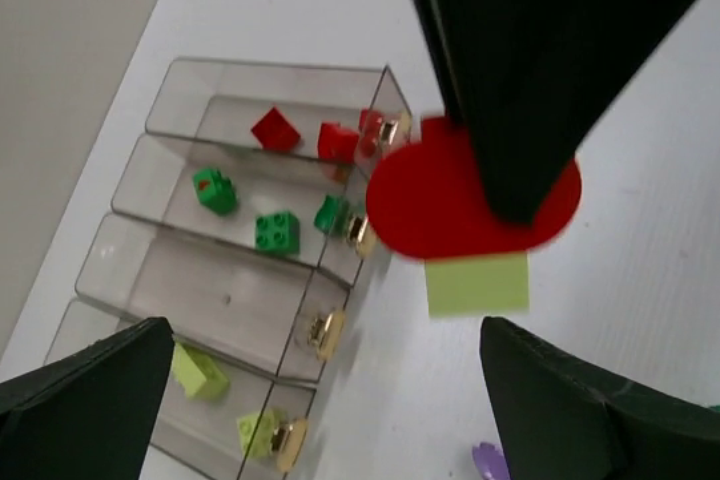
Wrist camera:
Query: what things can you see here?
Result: there's a row of clear bins with small coloured blocks in them, black gripper parts, a red rounded piece, a yellow-green block and a bit of something purple on a pale surface.
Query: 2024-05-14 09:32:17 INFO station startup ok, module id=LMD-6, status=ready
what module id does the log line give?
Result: it's LMD-6
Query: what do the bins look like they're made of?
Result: clear plastic or acrylic
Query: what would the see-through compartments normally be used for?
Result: they're normally used for storing and sorting small items.
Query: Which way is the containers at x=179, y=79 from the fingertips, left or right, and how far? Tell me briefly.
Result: Estimate: 147mm to the left.
